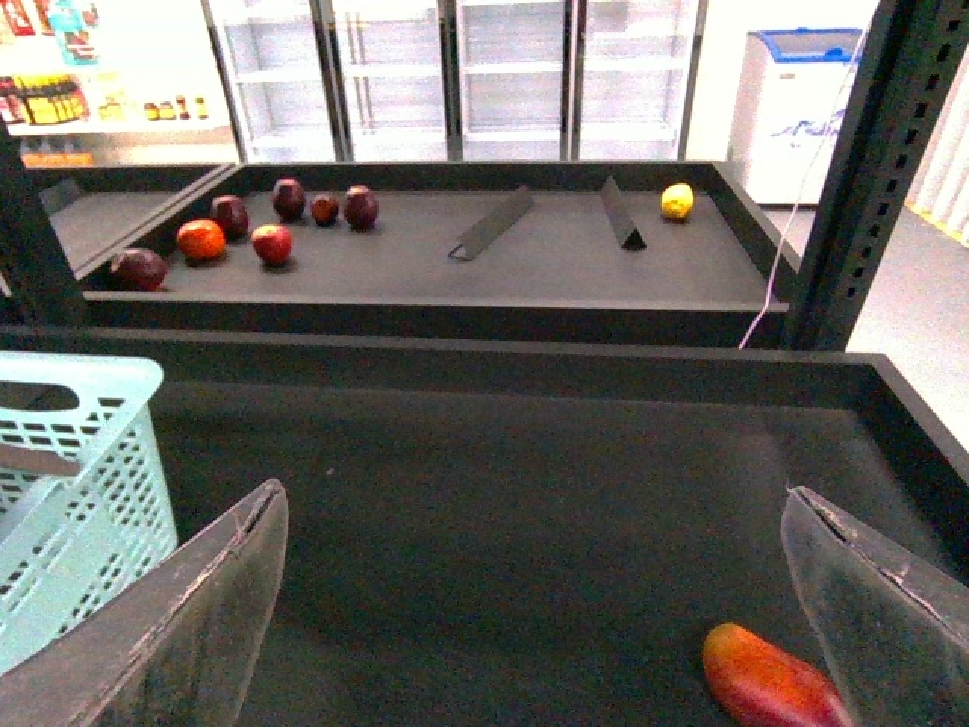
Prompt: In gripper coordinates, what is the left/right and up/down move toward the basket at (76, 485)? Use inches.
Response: Aligning the claw with the basket at (76, 485) in the end effector's frame takes 11 in to the left and 8 in down.

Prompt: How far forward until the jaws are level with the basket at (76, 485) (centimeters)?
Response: I'd say 24 cm.

